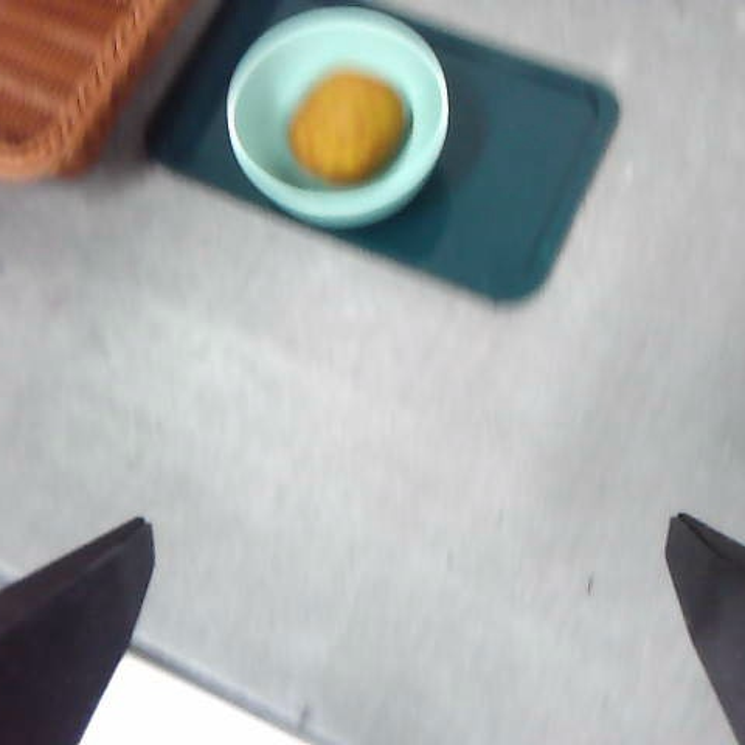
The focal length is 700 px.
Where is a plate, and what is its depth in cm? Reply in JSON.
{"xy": [522, 173], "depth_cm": 42.9}
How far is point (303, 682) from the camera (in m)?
0.362
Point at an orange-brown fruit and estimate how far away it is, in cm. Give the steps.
Pixel: (348, 128)
Opposite edges: (312, 172), (385, 81)
Size in the image = sqrt((385 - 312)**2 + (172 - 81)**2) = 117 px
Physical size ~ 6.6 cm
Depth = focal length * physical size / size in the image = 700 * 6.6 / 117 = 39.5 cm
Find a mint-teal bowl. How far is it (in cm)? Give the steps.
Pixel: (261, 93)
Opposite edges: (227, 117), (449, 117)
Size in the image = 449 - 227 = 222 px
Physical size ~ 11.9 cm
Depth = focal length * physical size / size in the image = 700 * 11.9 / 222 = 37.5 cm
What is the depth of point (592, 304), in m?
0.410
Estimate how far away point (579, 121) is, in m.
0.436
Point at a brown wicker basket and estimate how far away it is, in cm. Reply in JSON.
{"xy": [10, 79], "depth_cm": 44.6}
